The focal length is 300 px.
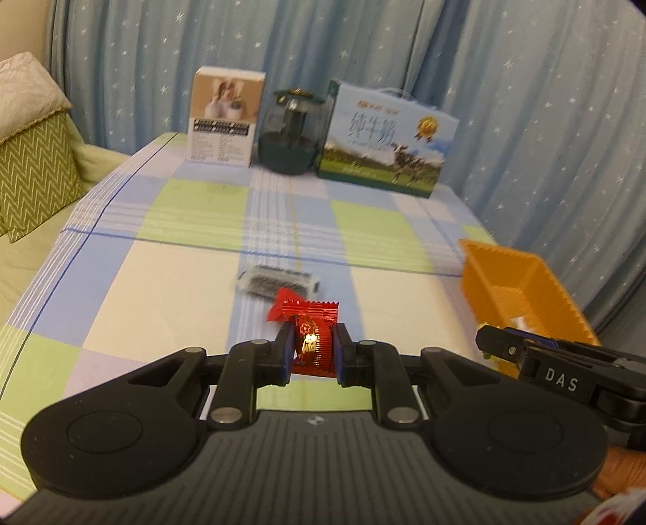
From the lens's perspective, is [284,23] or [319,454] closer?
[319,454]

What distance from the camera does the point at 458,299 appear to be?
409 millimetres

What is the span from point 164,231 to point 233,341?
0.645 feet

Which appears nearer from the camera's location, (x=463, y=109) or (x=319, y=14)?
(x=319, y=14)

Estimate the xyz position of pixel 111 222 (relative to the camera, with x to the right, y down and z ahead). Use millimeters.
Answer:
(-292, -49, 359)

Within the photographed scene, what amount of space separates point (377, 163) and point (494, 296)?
0.38 metres

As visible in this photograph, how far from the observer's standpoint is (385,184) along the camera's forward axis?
0.63m

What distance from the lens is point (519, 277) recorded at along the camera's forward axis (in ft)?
1.49

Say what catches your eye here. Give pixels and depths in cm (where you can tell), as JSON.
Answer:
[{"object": "white product box", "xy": [224, 117], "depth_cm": 50.8}, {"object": "red foil candy", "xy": [311, 345], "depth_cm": 14.3}, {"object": "dark glass pot", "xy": [291, 137]}, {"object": "blue milk carton box", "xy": [384, 141], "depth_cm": 57.3}]

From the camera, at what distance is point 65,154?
77.1 cm

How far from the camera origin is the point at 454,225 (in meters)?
0.59

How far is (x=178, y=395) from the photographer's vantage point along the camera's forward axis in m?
0.07

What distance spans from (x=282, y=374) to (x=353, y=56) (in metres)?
0.87

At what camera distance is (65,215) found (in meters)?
0.78

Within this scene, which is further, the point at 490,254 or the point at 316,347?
the point at 490,254

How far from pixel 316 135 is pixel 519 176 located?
25.44 inches

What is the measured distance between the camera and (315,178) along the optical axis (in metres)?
0.60

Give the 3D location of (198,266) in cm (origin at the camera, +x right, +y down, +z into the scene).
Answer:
(-14.1, 1.2, 34.4)
